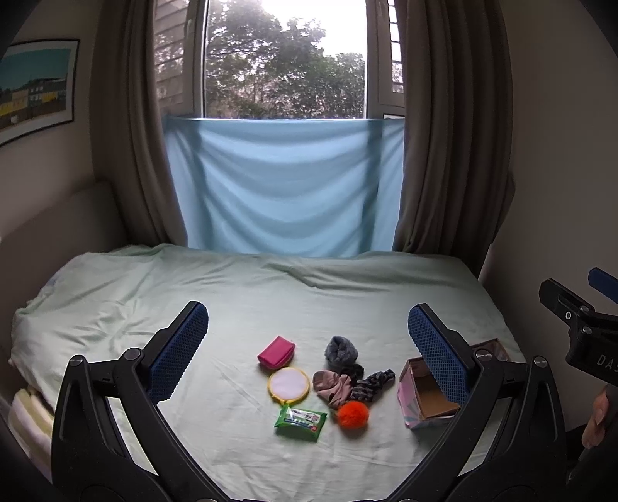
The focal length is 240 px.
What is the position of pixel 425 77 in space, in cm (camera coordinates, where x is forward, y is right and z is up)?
(67.8, 45.2, 62.2)

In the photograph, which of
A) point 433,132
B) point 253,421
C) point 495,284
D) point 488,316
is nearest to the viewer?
point 253,421

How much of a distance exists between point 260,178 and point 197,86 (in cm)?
62.6

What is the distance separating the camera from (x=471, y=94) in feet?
2.257

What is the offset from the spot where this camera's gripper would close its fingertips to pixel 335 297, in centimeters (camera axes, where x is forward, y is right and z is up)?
(71.8, 10.1, -18.0)

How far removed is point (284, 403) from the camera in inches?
19.00

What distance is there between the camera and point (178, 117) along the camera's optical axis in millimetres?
1006

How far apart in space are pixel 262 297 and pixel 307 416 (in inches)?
19.00

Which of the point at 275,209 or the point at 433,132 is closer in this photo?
the point at 433,132

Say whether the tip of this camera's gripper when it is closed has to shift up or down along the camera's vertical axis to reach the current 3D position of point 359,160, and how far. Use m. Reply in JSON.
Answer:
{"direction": "up", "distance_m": 0.409}

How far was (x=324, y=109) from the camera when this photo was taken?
1019mm

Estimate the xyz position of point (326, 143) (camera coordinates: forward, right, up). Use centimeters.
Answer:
(105.5, 8.7, 45.1)

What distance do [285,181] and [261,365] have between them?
853mm

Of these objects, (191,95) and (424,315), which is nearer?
(424,315)

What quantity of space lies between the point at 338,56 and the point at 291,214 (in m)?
0.856

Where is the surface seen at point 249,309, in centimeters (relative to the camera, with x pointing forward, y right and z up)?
(79.0, -20.4, -25.0)

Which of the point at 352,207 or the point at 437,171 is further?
the point at 352,207

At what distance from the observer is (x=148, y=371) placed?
2.43 inches

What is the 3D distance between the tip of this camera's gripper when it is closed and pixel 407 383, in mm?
525

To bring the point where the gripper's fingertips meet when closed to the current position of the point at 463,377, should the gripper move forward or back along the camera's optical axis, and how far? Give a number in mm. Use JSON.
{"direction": "back", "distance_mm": 70}

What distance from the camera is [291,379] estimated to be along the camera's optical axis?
0.552 meters

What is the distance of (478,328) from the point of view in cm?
63.1

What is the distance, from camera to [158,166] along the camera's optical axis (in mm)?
974

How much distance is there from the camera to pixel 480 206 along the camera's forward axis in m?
0.922

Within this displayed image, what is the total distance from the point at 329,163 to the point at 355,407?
3.283 feet

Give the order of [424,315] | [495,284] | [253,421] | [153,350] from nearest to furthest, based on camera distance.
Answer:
[153,350]
[424,315]
[253,421]
[495,284]

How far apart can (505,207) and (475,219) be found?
178 mm
